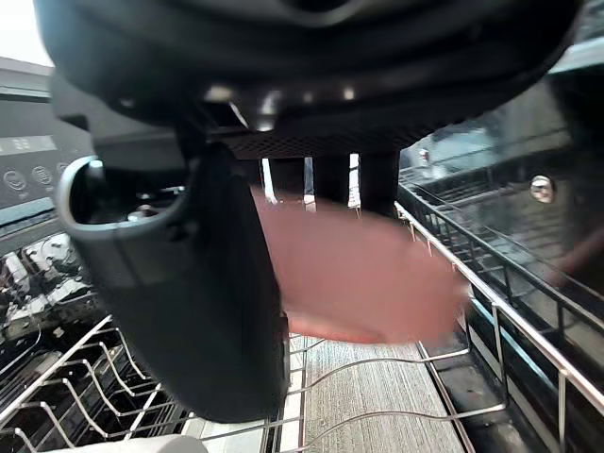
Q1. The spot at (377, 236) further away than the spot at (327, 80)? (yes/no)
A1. Yes.

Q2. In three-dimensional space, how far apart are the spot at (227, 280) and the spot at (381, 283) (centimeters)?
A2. Around 6.0 centimeters.

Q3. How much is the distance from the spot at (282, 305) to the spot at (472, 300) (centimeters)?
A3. ~17.2 centimeters

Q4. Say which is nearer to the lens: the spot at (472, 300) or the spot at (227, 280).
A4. Should be the spot at (227, 280).

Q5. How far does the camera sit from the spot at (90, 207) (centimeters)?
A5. Somewhere near 5.2 centimeters.

